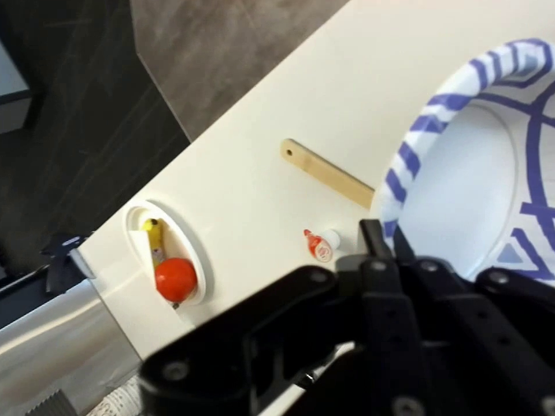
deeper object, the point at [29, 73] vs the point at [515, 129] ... the point at [29, 73]
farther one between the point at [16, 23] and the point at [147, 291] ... the point at [16, 23]
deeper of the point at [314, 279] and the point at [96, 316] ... the point at [96, 316]
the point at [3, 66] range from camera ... 2848 mm
